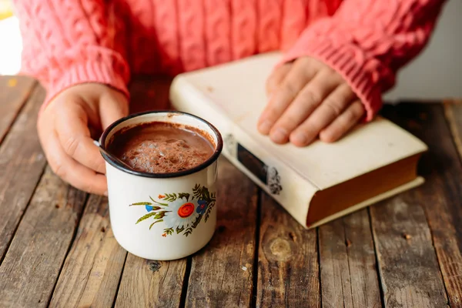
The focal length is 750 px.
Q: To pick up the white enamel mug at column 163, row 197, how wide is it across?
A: 7.3 centimetres
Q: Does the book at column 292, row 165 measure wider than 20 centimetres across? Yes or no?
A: no
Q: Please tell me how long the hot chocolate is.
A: 7.2 centimetres
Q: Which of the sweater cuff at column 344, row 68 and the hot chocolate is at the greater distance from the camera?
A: the sweater cuff
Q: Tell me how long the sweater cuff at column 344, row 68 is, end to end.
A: 8.7 centimetres
